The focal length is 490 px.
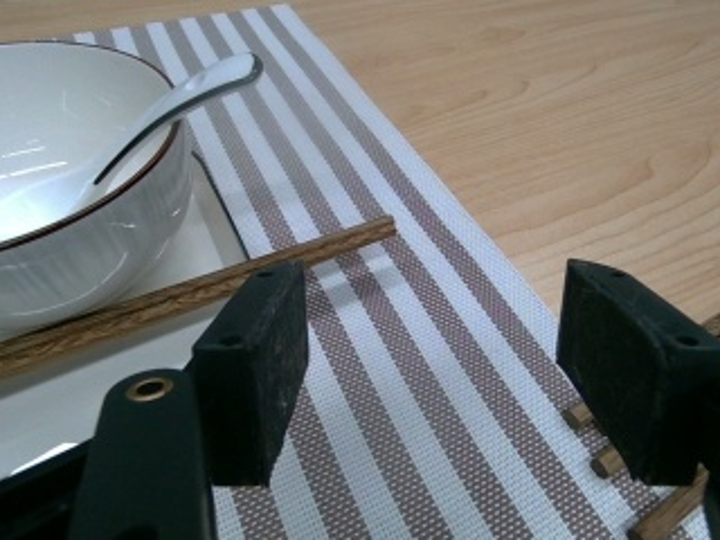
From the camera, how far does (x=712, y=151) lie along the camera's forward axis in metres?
0.277

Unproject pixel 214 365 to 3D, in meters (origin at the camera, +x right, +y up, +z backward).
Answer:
(-0.020, -0.014, -0.071)

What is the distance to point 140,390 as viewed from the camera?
0.228 ft

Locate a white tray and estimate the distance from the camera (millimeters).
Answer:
[32,406], 171 millimeters

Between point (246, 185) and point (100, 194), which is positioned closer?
point (100, 194)

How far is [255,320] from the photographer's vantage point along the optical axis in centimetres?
7.7

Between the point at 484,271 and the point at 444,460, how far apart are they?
3.42 inches

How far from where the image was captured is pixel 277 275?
0.306ft

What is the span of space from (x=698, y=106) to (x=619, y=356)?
318 millimetres

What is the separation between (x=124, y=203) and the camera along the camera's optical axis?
0.142 m

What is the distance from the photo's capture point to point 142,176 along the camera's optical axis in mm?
145

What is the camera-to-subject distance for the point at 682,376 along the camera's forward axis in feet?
0.218

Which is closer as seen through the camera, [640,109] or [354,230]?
[354,230]

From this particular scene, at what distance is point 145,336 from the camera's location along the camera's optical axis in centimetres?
18.8

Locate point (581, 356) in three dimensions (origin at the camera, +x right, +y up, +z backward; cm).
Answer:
(4.2, -1.7, -9.1)

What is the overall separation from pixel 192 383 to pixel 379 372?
0.121 metres

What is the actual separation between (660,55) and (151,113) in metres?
0.365
